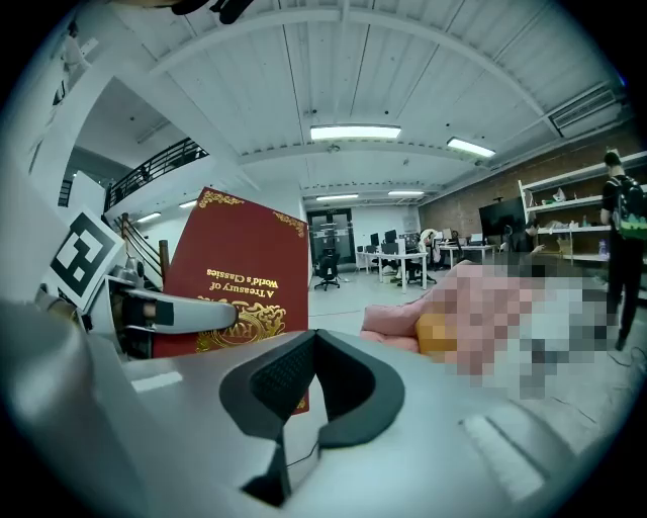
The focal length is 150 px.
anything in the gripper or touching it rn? Looks like a dark red hardcover book
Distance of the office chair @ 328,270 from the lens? From the look of it, the office chair @ 328,270 is 358 cm from the camera.
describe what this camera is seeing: A wrist-camera view of a large open office or lab space, with gripper parts in the foreground, a dark red book with gold lettering, pink soft furnishings, desks along the back and shelves on the right.
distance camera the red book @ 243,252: The range from the camera to the red book @ 243,252 is 17 cm.
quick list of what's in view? gripper, red book, black-and-white square tag, pink soft furnishing, orange cushion, desks, office chair, shelves, person with backpack, ceiling lights, railing
